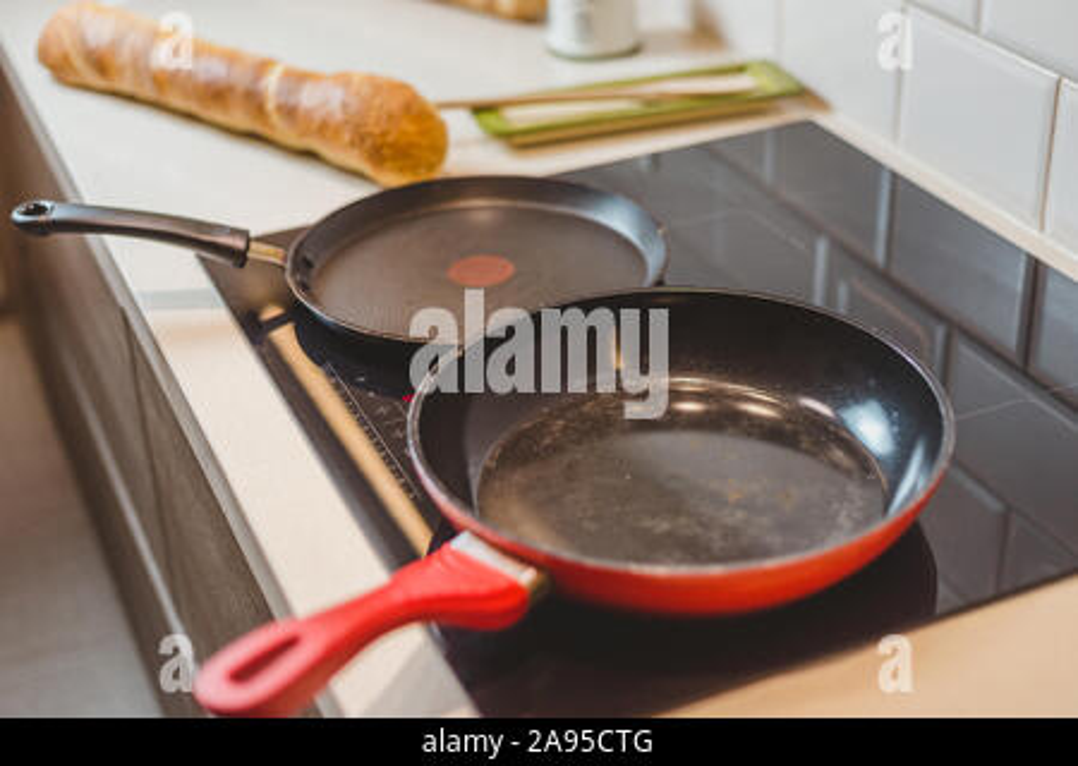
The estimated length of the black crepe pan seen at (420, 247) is 42.4 centimeters.
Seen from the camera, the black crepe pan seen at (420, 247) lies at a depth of 135.8 centimeters.
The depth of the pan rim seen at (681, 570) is 93.0 centimeters.
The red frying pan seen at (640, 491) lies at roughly 106.3 centimeters from the camera.
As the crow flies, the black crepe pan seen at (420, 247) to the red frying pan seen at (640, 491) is 35.4 centimeters.
